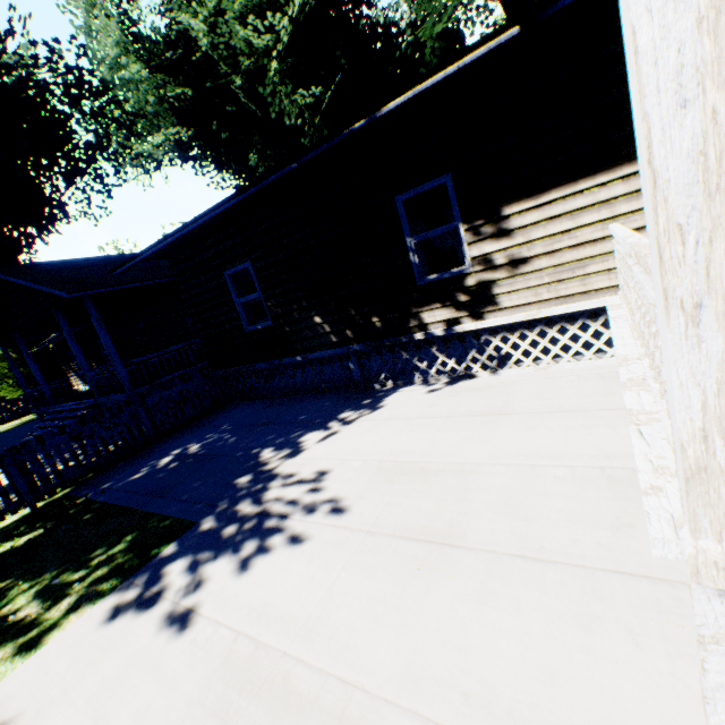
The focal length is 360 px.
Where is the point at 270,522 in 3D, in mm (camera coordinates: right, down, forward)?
(-1088, 1890, 4273)

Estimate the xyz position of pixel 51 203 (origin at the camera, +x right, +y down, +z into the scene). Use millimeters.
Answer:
(-17143, -8774, 19984)

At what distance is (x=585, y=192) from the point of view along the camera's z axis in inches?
199

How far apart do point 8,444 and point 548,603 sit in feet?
74.0

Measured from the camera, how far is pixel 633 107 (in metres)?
1.09

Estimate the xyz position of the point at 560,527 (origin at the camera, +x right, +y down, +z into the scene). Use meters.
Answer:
(1.62, 1.35, 2.97)

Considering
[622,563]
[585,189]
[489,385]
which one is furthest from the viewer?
[489,385]

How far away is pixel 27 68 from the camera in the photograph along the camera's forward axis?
714 inches

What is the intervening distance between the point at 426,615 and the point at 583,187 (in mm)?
5572

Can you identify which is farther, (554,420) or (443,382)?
(443,382)

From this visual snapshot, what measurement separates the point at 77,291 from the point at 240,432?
7.27m

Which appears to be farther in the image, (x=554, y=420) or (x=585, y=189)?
(x=585, y=189)

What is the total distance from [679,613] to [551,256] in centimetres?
471

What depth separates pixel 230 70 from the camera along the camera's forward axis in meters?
29.1

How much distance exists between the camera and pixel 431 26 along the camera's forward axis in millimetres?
26641

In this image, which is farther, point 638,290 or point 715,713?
point 638,290

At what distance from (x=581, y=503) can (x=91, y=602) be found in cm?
501

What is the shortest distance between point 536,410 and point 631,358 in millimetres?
1991

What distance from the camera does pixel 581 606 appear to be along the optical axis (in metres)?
2.32

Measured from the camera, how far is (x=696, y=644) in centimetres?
156

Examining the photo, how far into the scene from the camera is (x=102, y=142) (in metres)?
19.3

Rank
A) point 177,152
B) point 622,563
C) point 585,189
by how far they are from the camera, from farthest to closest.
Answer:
point 177,152, point 585,189, point 622,563

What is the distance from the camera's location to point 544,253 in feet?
18.2
